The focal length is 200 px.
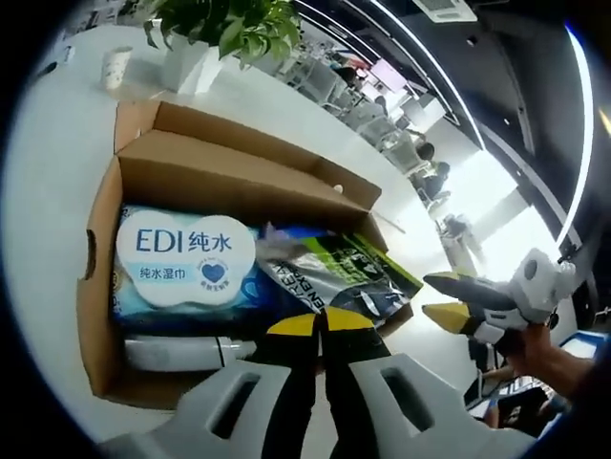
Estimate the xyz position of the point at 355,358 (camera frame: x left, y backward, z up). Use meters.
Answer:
(-0.016, -0.063, -0.051)

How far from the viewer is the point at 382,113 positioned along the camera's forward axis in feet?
7.86

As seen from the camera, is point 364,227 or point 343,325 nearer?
point 343,325

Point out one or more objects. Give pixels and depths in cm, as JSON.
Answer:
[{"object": "white tube-shaped bottle", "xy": [181, 353], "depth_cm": 9.9}]

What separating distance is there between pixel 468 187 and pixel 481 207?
636mm

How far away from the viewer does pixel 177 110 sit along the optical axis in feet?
0.64

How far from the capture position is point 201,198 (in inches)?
5.94

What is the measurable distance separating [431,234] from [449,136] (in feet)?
18.40

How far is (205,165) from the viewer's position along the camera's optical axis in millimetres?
142

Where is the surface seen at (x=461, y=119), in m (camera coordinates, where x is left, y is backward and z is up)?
(-4.265, -4.118, 2.971)

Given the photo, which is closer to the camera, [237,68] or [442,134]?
[237,68]

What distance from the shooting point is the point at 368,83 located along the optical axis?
279.5 cm

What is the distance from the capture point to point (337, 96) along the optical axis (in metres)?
2.00

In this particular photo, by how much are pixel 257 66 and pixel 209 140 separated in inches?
118.85

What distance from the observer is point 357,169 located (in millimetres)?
613

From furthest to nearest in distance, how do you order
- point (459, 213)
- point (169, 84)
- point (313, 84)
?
point (459, 213) → point (313, 84) → point (169, 84)

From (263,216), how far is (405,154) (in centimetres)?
285.8

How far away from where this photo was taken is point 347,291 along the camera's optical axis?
14.8 cm
